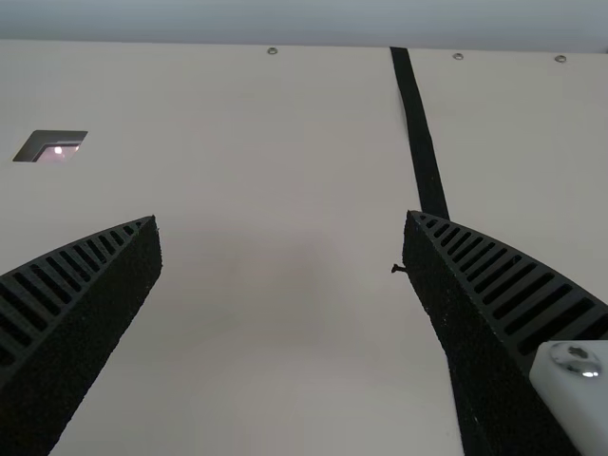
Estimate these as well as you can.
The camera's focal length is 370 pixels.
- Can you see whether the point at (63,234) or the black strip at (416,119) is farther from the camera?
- The black strip at (416,119)
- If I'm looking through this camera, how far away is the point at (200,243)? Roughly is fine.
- 0.32 metres
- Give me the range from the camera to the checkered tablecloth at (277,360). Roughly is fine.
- Not found
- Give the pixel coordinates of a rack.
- No rack in view
